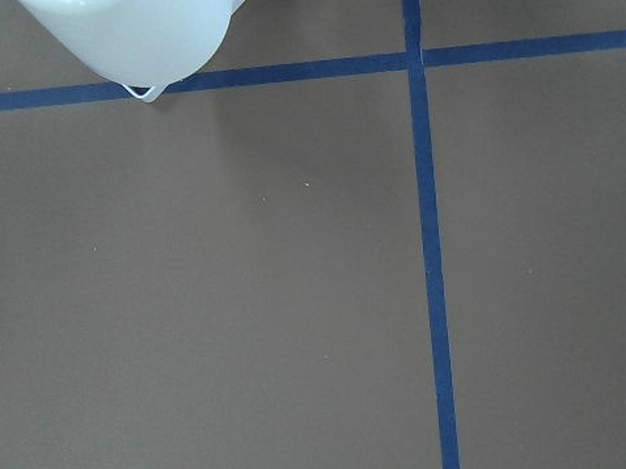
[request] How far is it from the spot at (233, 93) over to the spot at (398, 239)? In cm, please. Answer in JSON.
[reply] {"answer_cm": 12.4}
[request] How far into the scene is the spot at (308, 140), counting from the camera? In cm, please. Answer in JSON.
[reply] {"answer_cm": 34.4}
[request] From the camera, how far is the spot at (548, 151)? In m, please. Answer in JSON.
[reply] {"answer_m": 0.341}
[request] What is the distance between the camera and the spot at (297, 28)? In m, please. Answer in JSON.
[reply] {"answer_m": 0.341}
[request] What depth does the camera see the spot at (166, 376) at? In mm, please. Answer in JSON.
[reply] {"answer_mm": 353}
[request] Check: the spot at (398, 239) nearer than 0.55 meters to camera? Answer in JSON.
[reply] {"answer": true}
